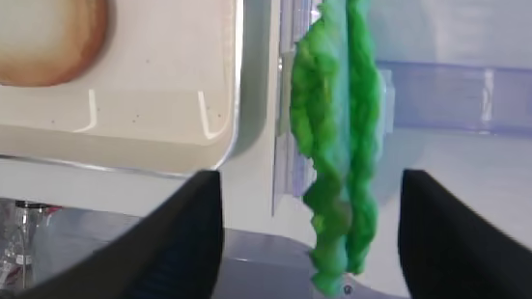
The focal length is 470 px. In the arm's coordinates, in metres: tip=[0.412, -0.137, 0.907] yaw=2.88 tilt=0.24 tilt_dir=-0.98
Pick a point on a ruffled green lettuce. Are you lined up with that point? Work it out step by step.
Ruffled green lettuce: at (338, 109)
Going straight down, the gripper lands at: (310, 200)
Gap right in the image ≈ 0.007 m
Gap up in the image ≈ 0.025 m
Image right, in the arm's axes = (cos(yaw), sin(yaw)) = (cos(2.88), sin(2.88)) = (-0.966, 0.259)
Image up, in the arm's axes = (-sin(yaw), cos(yaw)) = (-0.259, -0.966)
Move = gap right × image right + gap up × image up = 0.007 × (-0.966, 0.259) + 0.025 × (-0.259, -0.966) = (-0.013, -0.022) m
Goal = tip + move = (0.412, -0.137) + (-0.013, -0.022) = (0.399, -0.159) m
Distance to move = √((-0.013)² + (-0.022)²) = 0.026 m
Lined up (within 0.02 m)? 0.026 ≥ 0.02, so no
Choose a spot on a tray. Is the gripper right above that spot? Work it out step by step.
Tray: at (227, 32)
Going straight down, the gripper lands at: (310, 200)
Gap right in the image ≈ -0.068 m
Gap up in the image ≈ 0.034 m
Image right, in the arm's axes = (cos(yaw), sin(yaw)) = (cos(2.88), sin(2.88)) = (-0.966, 0.259)
Image up, in the arm's axes = (-sin(yaw), cos(yaw)) = (-0.259, -0.966)
Move = gap right × image right + gap up × image up = -0.068 × (-0.966, 0.259) + 0.034 × (-0.259, -0.966) = (0.057, -0.050) m
Goal = tip + move = (0.412, -0.137) + (0.057, -0.050) = (0.469, -0.187) m
Distance to move = √(0.057² + (-0.050)²) = 0.076 m
Lined up (within 0.02 m)? 0.076 ≥ 0.02, so no
